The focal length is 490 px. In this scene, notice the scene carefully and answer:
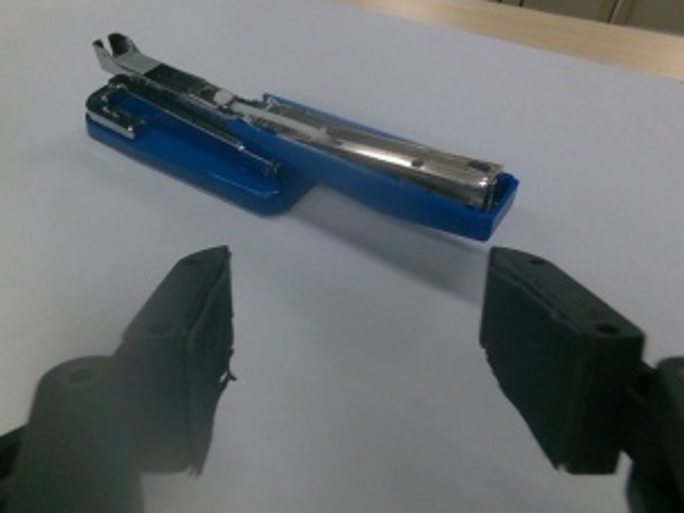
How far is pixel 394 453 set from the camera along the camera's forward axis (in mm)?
140

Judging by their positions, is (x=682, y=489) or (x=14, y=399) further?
(x=14, y=399)

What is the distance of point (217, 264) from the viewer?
0.091 metres

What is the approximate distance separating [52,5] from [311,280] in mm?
351

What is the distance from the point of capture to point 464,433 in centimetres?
14.3

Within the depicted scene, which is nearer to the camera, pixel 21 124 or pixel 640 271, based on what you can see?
pixel 640 271

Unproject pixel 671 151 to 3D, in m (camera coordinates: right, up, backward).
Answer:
(0.147, 0.047, -0.225)

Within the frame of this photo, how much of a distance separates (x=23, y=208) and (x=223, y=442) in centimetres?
15.1

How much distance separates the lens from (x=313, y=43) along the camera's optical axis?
30.6 centimetres

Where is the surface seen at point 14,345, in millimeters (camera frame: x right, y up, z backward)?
(-115, -31, -165)

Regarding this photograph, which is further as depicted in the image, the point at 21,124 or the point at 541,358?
the point at 21,124

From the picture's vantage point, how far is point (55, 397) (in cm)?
6.2

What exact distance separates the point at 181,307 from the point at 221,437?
8.2cm

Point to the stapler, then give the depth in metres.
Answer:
[289,151], 0.189 metres

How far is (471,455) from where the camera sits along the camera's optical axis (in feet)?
0.456

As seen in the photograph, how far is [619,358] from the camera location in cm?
7.1

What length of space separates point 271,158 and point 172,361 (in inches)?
5.58

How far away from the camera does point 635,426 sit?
0.230ft
